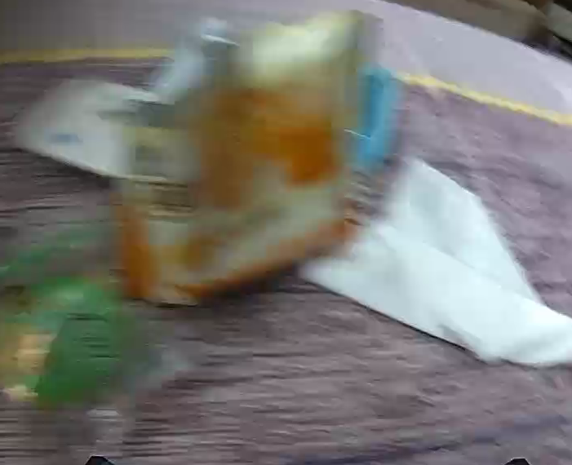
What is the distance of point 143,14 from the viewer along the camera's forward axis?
1.091 feet

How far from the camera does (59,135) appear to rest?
22.6 centimetres

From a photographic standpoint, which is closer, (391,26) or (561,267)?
(561,267)

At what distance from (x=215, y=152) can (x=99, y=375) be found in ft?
0.279

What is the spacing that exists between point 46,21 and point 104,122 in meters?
0.151

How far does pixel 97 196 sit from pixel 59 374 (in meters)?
0.102

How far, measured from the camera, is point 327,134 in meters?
0.200

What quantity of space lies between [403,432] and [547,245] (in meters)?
0.164

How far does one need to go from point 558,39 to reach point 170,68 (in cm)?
153.0

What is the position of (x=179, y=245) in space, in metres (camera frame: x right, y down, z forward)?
(-0.034, 0.004, 0.161)

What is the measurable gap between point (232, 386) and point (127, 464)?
0.172 feet

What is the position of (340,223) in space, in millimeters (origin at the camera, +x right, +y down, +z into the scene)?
(24, -4, 226)

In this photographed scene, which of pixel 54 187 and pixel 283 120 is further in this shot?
pixel 54 187

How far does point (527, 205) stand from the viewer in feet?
0.984

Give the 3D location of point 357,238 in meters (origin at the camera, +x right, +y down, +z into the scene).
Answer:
(0.035, 0.003, 0.247)

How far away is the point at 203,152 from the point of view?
15.9cm

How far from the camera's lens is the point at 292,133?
0.631ft

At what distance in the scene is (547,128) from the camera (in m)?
0.372

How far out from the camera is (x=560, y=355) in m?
0.217

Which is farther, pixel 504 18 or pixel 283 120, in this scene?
pixel 504 18

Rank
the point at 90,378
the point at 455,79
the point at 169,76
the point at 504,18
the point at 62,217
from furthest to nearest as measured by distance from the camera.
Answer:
the point at 504,18
the point at 455,79
the point at 169,76
the point at 62,217
the point at 90,378

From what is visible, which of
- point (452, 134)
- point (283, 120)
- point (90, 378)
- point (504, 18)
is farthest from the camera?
point (504, 18)

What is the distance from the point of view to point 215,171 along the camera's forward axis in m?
0.169
